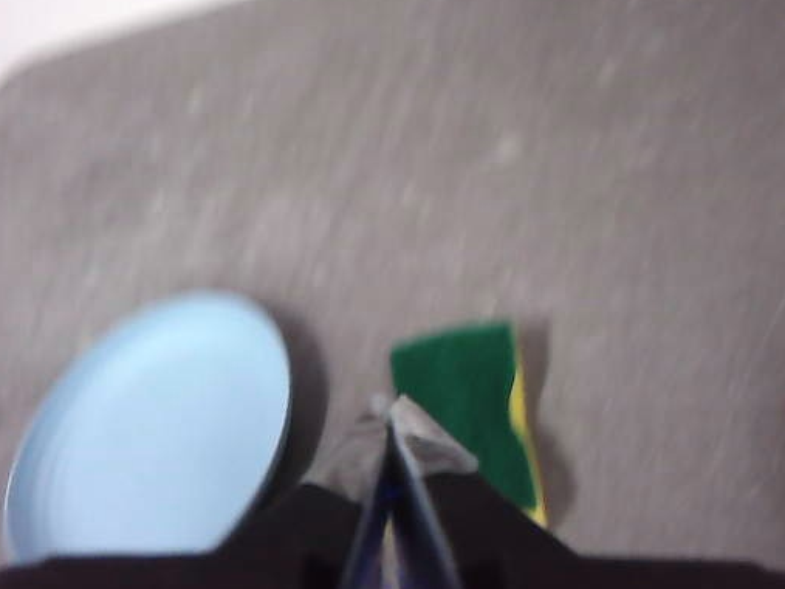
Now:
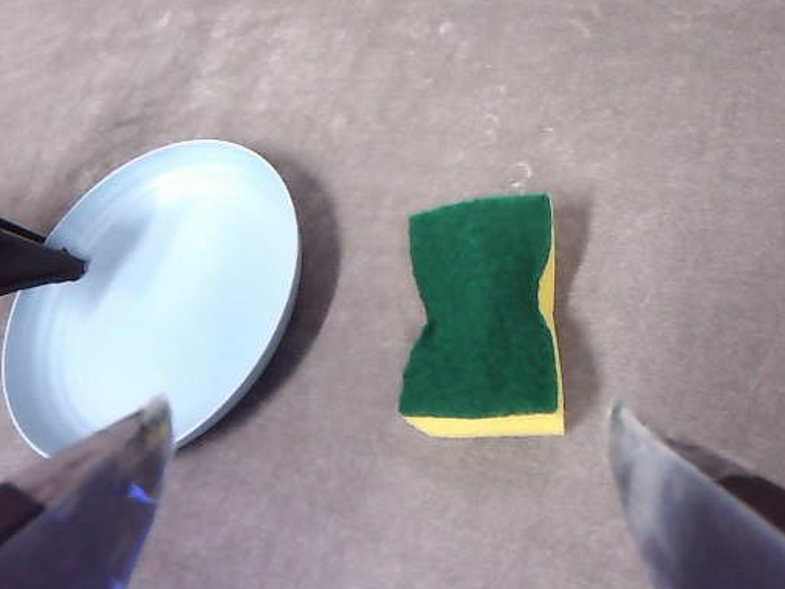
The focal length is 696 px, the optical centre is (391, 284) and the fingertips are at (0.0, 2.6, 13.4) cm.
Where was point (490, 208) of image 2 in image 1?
[460, 335]
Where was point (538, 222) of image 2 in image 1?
[503, 345]
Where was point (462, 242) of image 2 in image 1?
[438, 366]
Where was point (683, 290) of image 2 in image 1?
[637, 398]
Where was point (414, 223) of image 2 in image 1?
[394, 354]
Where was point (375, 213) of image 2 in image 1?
[358, 349]
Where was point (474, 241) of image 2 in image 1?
[449, 365]
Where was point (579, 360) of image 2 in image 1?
[555, 465]
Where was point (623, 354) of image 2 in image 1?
[593, 457]
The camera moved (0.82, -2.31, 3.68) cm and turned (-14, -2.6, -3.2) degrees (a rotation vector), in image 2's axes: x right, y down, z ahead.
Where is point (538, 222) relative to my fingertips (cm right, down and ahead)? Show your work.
Match in image 1: (503, 345)
Lens distortion: small
Without the rotation = (503, 345) rotated by (14, 2.6, 3.2) degrees = (538, 181)
Shift in y = 181 - 222 = -41 px
Pixels from centre = 181 - 284 = -103 px
Depth = (focal length × move down - pixels from centre × move ahead) / shift = (696 × (-2.31) - (-103) × 3.68) / (-41) = (-1607.76 - (-379.04)) / (-41) = -1228.72 / (-41) = 30.0 cm
Right of the camera = (x - centre x) × depth / focal length = (538 - 391) × 30.0 / 696 = 6.3 cm
Down from the camera = (y - centre y) × depth / focal length = (222 - 284) × 30.0 / 696 = -2.7 cm
Offset = (right, down, depth) - fingertips = (6.3, -2.7, 30.0) - (0.0, 2.6, 13.4) = (6.3, -5.3, 16.6) cm
Would closing now pinch that exact spot? no
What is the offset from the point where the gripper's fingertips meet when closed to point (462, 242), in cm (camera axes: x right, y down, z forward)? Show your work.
Match in image 1: (438, 366)
Lens distortion: small
Without the rotation = (438, 366) rotated by (14, 2.6, 3.2) degrees = (470, 199)
Shift in y = 199 - 242 = -43 px
Pixels from centre = 199 - 284 = -85 px
Depth = (focal length × move down - pixels from centre × move ahead) / shift = (696 × (-2.31) - (-85) × 3.68) / (-43) = (-1607.76 - (-312.8)) / (-43) = -1294.96 / (-43) = 30.1 cm
Right of the camera = (x - centre x) × depth / focal length = (462 - 391) × 30.1 / 696 = 3.1 cm
Down from the camera = (y - centre y) × depth / focal length = (242 - 284) × 30.1 / 696 = -1.8 cm
Offset = (right, down, depth) - fingertips = (3.1, -1.8, 30.1) - (0.0, 2.6, 13.4) = (3.1, -4.4, 16.7) cm
Would closing now pinch that exact spot? no
